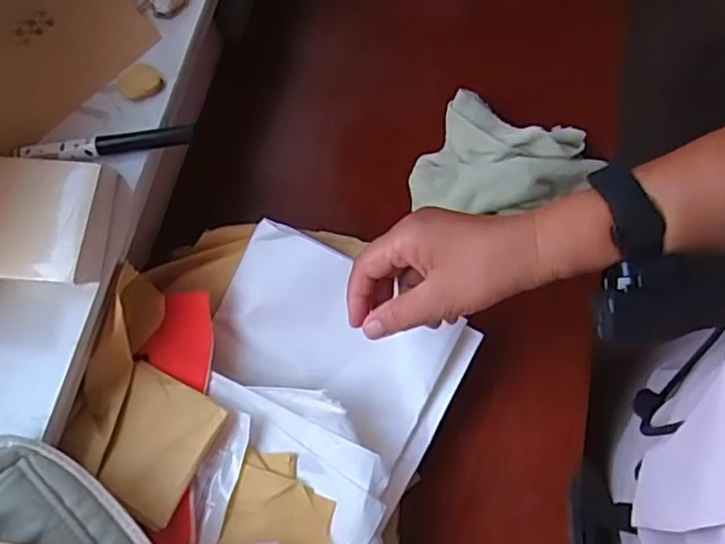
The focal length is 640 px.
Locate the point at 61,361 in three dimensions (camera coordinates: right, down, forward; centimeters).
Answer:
(-19.2, 5.5, 42.6)

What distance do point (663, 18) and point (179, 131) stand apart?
136.8 centimetres

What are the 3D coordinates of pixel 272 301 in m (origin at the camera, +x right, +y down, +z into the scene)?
(-0.068, 0.020, 0.500)

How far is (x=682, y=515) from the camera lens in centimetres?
29.8

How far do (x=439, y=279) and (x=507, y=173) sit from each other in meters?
0.19

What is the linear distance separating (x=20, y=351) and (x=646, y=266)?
39.3 centimetres

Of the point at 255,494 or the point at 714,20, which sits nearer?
the point at 255,494

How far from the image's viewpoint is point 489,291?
0.38 meters

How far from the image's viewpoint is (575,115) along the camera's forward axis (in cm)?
167.5

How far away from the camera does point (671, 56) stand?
1546 mm

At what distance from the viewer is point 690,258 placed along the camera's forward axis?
0.36m

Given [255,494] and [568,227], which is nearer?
[568,227]

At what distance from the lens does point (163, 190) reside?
20.40 inches

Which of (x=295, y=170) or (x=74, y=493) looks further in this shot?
(x=295, y=170)

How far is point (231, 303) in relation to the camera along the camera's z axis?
0.51m

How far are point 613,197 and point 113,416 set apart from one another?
35.7cm

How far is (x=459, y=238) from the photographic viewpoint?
38.1 cm

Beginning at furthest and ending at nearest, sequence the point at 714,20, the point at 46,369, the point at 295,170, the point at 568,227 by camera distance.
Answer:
1. the point at 714,20
2. the point at 295,170
3. the point at 46,369
4. the point at 568,227

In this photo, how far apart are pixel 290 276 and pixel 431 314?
5.61 inches

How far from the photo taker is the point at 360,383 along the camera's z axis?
49.6cm

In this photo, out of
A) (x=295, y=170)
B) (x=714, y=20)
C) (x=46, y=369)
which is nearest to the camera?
(x=46, y=369)

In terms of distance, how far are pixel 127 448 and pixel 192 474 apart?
49mm

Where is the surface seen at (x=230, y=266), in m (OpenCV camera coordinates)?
(-0.105, -0.006, 0.521)
